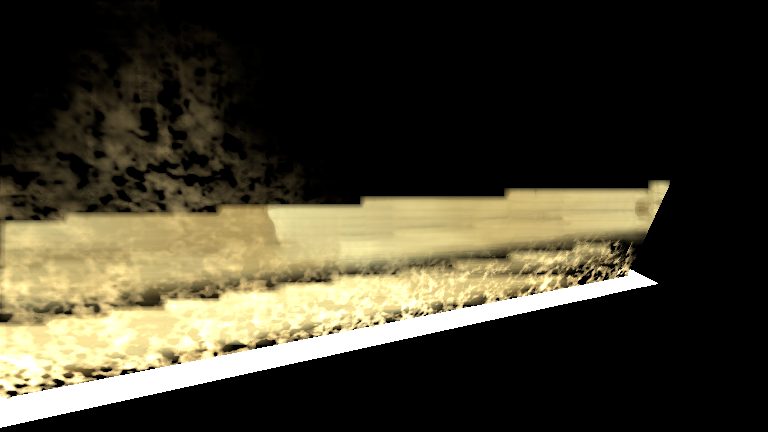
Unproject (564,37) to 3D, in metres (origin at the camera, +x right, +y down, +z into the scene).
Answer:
(0.599, -0.592, 0.969)

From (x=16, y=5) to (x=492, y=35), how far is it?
110.1 centimetres

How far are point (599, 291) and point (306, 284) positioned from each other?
1.498m

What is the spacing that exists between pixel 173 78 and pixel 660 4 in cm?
157.8

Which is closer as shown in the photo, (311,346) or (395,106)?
(395,106)

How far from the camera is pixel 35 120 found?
2.096ft

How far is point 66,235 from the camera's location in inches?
29.13

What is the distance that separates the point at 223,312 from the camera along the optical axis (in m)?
0.963

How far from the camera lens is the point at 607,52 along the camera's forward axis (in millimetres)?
1047

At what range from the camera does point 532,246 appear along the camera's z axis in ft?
4.353

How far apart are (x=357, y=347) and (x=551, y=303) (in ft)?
3.168

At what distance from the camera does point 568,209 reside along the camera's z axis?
130.7 centimetres

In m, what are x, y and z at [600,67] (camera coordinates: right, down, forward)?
(0.787, -0.540, 1.062)

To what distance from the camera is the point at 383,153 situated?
925 mm

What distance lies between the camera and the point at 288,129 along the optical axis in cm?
80.9

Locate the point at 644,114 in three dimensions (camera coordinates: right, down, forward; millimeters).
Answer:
(1094, -426, 1227)

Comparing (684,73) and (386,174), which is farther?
(684,73)

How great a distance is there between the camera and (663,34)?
1.095 metres

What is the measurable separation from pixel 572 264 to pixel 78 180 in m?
1.888

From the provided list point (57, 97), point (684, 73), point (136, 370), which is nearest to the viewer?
point (57, 97)

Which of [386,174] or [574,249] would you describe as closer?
[386,174]

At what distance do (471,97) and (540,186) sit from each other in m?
0.510

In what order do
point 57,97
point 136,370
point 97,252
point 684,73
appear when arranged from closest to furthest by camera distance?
1. point 57,97
2. point 97,252
3. point 136,370
4. point 684,73
